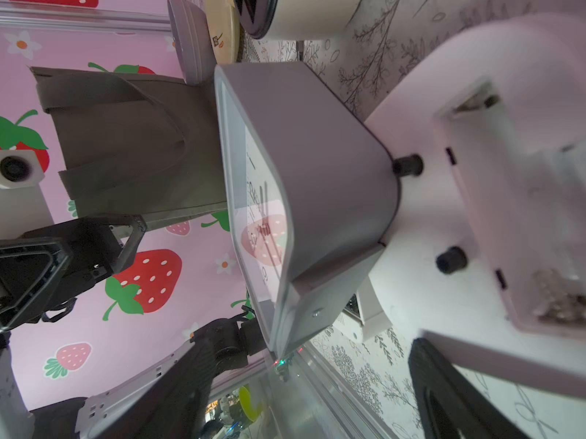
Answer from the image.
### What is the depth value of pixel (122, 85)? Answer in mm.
approx. 395 mm

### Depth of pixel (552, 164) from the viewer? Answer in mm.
approx. 49 mm

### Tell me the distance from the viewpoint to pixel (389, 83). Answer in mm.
approx. 124 mm

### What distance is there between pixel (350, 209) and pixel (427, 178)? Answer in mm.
approx. 25 mm

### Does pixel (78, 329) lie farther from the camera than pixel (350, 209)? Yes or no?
yes

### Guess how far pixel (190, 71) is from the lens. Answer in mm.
approx. 411 mm

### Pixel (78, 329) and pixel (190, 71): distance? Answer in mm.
approx. 676 mm

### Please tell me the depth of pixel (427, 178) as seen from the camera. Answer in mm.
approx. 73 mm

